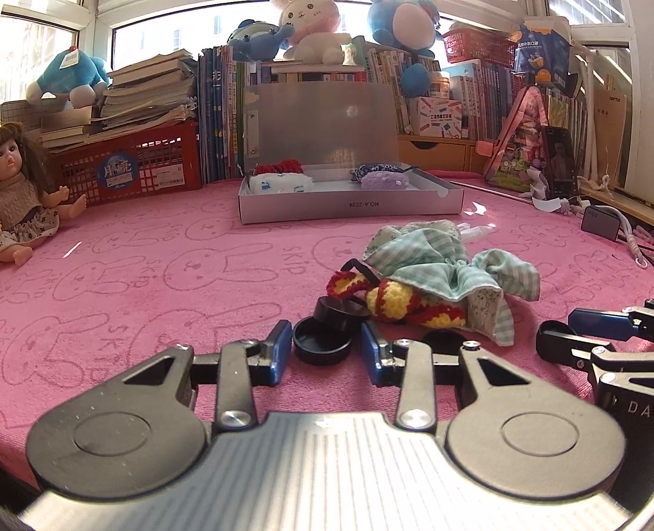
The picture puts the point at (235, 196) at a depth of 0.49 m.
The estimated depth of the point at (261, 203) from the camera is 0.35 m.
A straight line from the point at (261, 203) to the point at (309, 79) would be 0.40 m long.
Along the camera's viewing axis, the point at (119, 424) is 0.05 m out.
